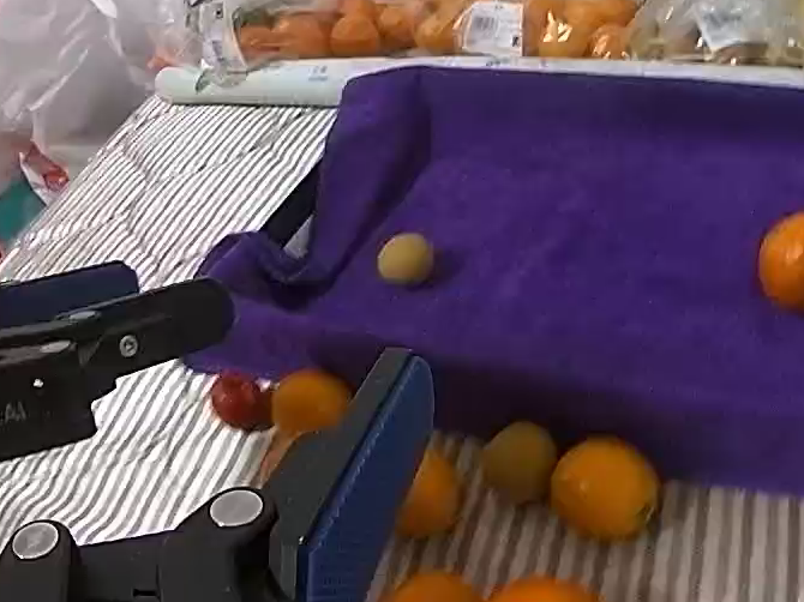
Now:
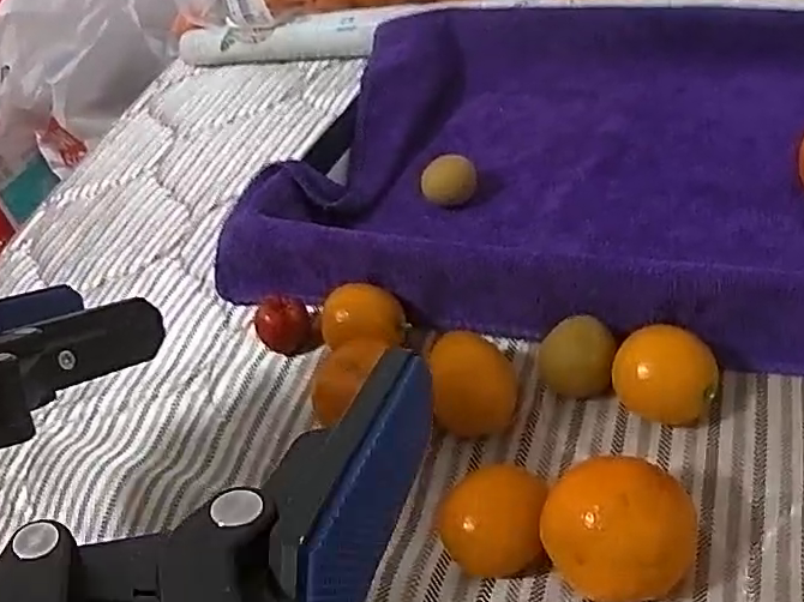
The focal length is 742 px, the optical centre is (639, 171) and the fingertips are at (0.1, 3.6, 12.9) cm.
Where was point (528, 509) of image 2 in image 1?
out of view
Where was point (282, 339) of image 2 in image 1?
[237, 417]
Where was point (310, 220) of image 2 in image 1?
[266, 297]
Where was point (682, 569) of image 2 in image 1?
out of view
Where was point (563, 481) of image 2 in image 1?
[496, 596]
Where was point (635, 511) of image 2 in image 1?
out of view
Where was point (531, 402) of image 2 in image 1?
[473, 504]
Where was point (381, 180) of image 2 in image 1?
[339, 253]
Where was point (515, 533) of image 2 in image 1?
out of view
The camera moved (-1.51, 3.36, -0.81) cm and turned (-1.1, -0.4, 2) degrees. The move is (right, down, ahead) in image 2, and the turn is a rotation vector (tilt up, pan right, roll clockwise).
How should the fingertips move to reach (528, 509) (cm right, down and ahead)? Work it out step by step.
Match in image 1: out of view, so can't triangulate
Depth by eye ≈ 19.5 cm
Right of the camera ≈ -3.2 cm
Down from the camera ≈ 9.7 cm
Offset = (right, down, depth) − fingertips = (-3.2, 9.7, 19.5) − (0.1, 3.6, 12.9) = (-3.3, 6.1, 6.6) cm
Between the fingers? no
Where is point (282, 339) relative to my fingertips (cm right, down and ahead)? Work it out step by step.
Match in image 1: (237, 417)
Lens distortion: too large to triangulate
Depth by eye ≈ 27.2 cm
Right of the camera ≈ -14.6 cm
Down from the camera ≈ 6.9 cm
Offset = (right, down, depth) − fingertips = (-14.6, 6.9, 27.2) − (0.1, 3.6, 12.9) = (-14.7, 3.3, 14.3) cm
Between the fingers? no
